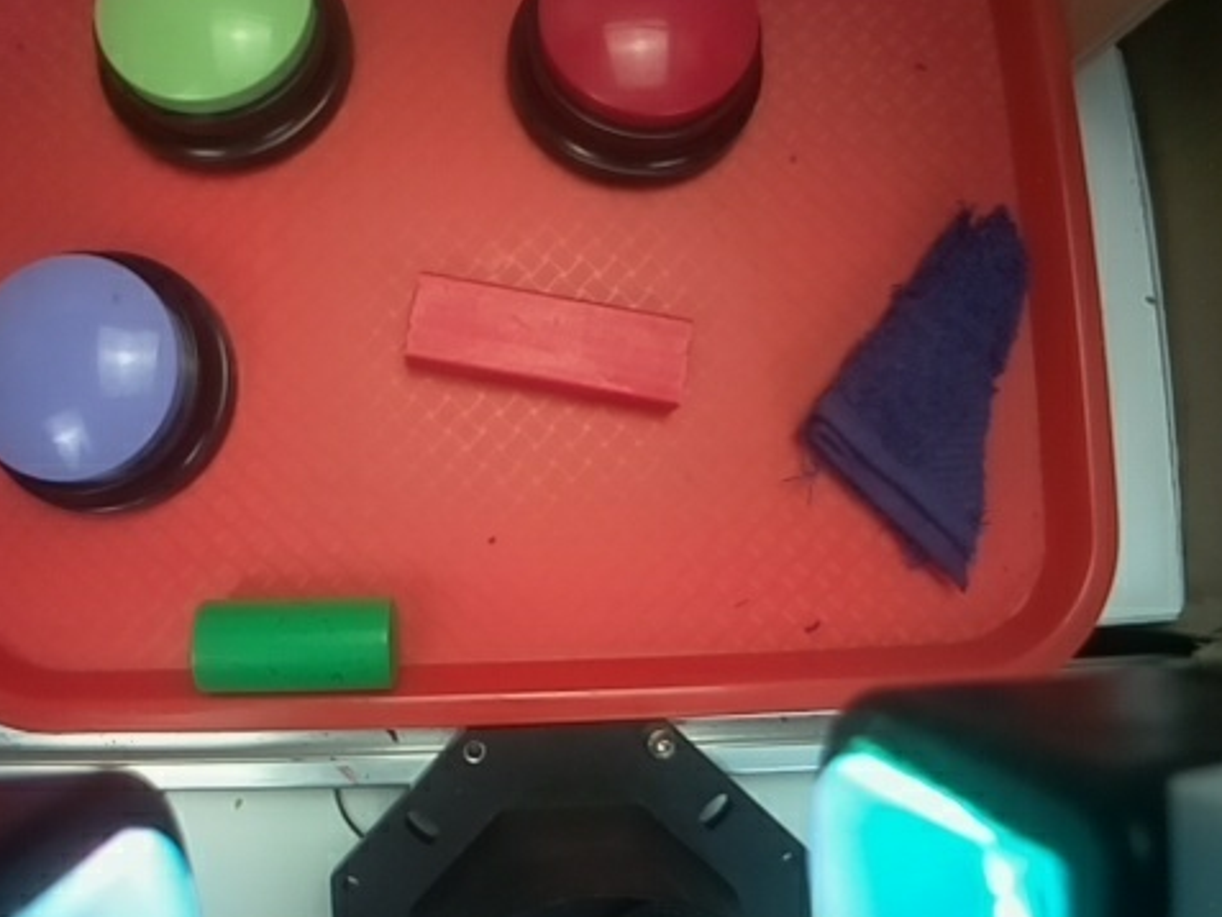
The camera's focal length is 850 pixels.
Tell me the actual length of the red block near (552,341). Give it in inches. 3.7 in
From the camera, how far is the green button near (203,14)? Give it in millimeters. 256 mm
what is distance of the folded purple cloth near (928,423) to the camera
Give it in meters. 0.284 m
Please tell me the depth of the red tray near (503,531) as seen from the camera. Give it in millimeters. 284 mm
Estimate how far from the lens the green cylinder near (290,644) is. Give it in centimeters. 25.6 cm
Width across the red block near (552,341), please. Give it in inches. 1.2 in
